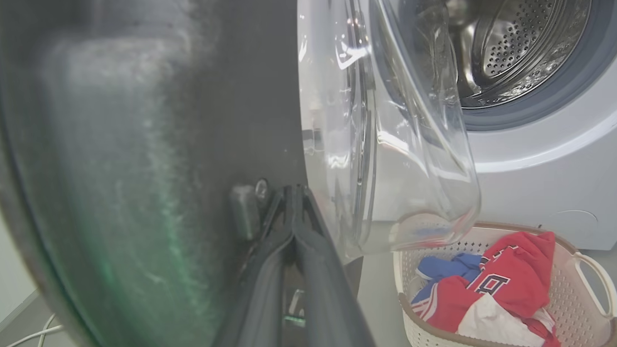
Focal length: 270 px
[INFO] camera-to-pixel 490,13 distance (cm): 68.4
[INFO] depth of pixel 601,60 (cm): 39.8
[INFO] pixel 442,306 depth value (cm): 45.0
[INFO] pixel 516,112 or pixel 29,309 farther away: pixel 29,309
[INFO] distance camera to pixel 520,242 (cm): 48.8
[INFO] est. distance pixel 29,309 to pixel 516,112 (cm): 131.0
[INFO] pixel 518,271 observed depth (cm): 44.3
